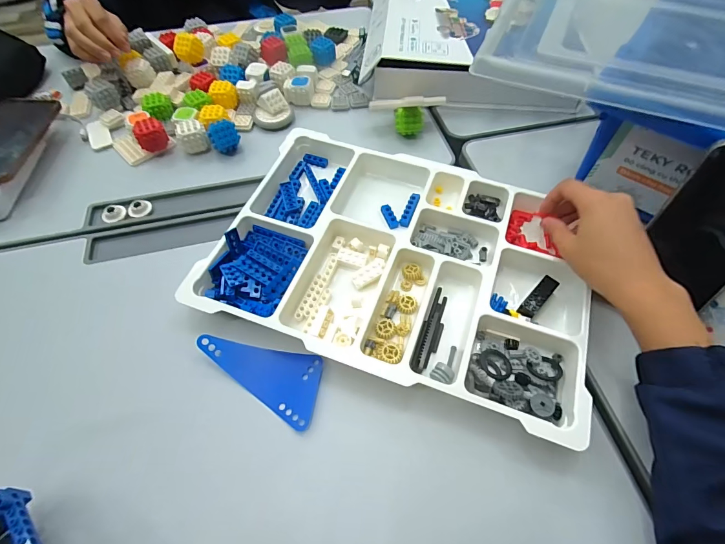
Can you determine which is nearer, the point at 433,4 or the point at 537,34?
the point at 537,34

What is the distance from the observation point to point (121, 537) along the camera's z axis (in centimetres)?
30.3

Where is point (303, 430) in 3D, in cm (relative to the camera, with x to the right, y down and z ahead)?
(-5.2, 13.9, 33.7)

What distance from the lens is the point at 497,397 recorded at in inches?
13.02

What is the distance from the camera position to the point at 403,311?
0.378 metres

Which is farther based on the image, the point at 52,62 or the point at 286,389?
the point at 52,62

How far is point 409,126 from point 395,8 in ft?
0.777

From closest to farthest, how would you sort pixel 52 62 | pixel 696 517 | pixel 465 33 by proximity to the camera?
pixel 696 517
pixel 465 33
pixel 52 62

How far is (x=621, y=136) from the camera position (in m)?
0.384

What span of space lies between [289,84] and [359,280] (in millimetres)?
346

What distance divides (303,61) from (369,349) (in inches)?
19.22

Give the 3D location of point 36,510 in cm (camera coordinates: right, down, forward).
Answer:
(-26.4, 19.2, 31.0)

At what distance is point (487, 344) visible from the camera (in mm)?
364

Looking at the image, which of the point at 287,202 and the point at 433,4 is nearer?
the point at 287,202

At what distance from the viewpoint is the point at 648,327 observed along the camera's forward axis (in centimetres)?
30.4

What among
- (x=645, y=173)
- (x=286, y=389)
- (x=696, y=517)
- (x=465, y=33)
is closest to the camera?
(x=696, y=517)

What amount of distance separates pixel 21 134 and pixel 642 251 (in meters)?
0.712

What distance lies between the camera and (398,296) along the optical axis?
385mm

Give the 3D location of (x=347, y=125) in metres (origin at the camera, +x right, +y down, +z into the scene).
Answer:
(-0.021, -0.208, 0.546)

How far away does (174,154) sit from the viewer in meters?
0.527

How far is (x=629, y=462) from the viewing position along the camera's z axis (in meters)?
0.314

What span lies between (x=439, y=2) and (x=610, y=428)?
0.651 m

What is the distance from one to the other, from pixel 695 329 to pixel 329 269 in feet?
1.020
